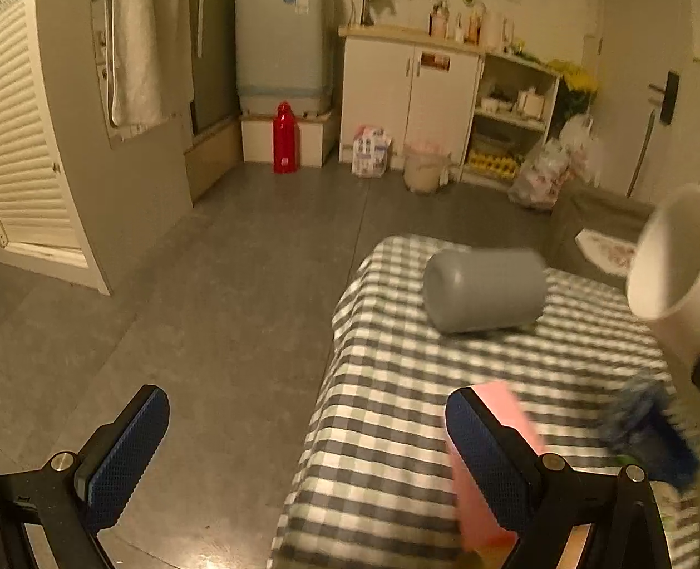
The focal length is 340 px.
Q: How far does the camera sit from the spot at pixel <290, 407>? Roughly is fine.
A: ~758 mm
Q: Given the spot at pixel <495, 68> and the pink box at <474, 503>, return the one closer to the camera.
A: the pink box at <474, 503>
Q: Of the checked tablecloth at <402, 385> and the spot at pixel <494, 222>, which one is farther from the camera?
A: the spot at pixel <494, 222>
